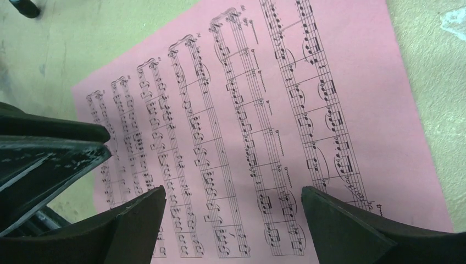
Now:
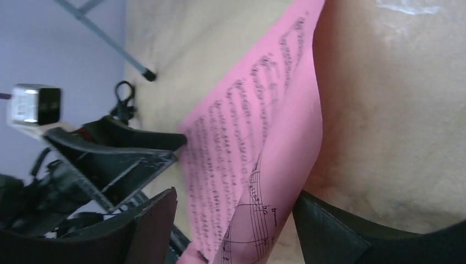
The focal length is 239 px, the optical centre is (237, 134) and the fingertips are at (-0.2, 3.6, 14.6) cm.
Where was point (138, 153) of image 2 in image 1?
[43, 147]
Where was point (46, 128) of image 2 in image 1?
out of view
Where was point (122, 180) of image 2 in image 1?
[9, 190]
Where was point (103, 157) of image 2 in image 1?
out of view
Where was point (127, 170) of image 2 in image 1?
[21, 173]
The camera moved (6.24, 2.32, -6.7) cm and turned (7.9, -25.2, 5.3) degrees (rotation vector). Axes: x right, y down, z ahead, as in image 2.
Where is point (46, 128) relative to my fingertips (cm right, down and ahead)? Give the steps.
Match in image 1: out of view, so can't triangulate
Depth by eye: about 25.9 cm
Right of the camera: about -21.0 cm
Down from the camera: about -0.7 cm
Offset = (right, down, depth) - fingertips = (-21.0, -0.7, 25.9) - (-0.2, 3.6, 14.6) = (-20.8, -4.3, 11.3) cm
If I closed now, would that point be between the fingertips? no
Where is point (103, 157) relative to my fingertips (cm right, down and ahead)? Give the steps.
Match in image 1: out of view, so can't triangulate
Depth by eye: about 24.1 cm
Right of the camera = (x - centre x) * depth / focal length = (103 - 237) * 24.1 / 239 = -13.5 cm
Down from the camera = (y - centre y) * depth / focal length = (157 - 134) * 24.1 / 239 = 2.3 cm
Offset = (right, down, depth) - fingertips = (-13.5, 2.3, 24.1) - (-0.2, 3.6, 14.6) = (-13.3, -1.3, 9.5) cm
If I closed now, would that point be between the fingertips? no
